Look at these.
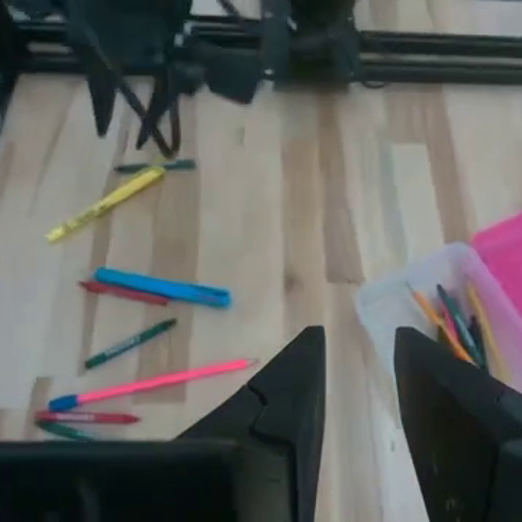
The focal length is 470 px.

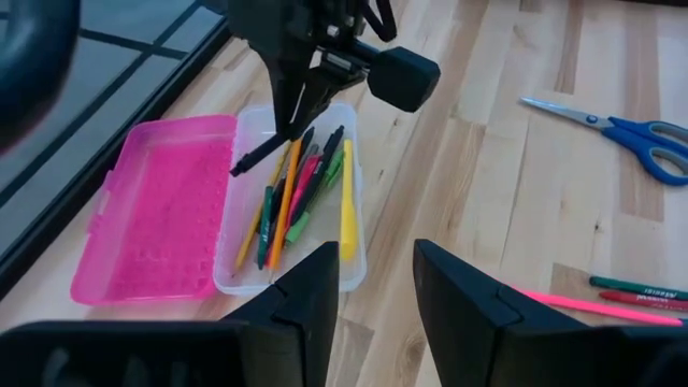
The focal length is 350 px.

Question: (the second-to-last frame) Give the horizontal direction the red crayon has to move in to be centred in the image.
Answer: Right

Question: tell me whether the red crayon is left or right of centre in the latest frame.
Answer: Right

